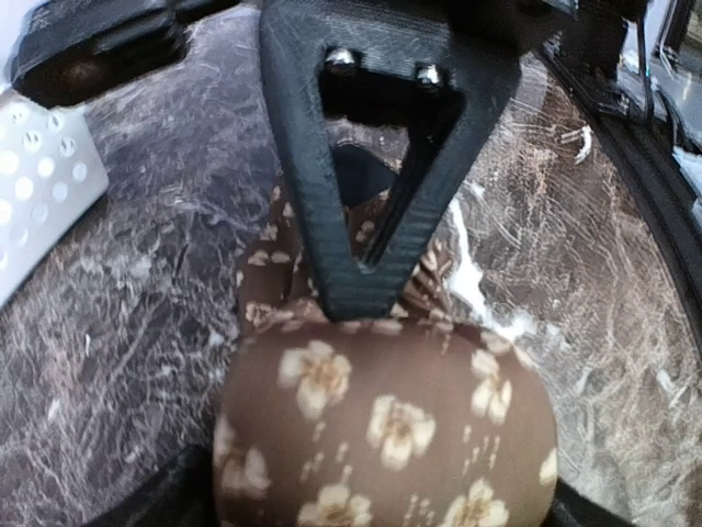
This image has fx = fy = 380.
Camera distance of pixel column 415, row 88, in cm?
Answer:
About 8.0 cm
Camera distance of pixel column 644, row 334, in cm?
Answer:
About 11.7 cm
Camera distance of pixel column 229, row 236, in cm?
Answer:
About 15.5 cm
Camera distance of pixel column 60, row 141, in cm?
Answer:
About 13.4 cm
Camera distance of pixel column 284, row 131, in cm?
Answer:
About 7.8 cm
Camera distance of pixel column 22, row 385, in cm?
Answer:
About 10.8 cm
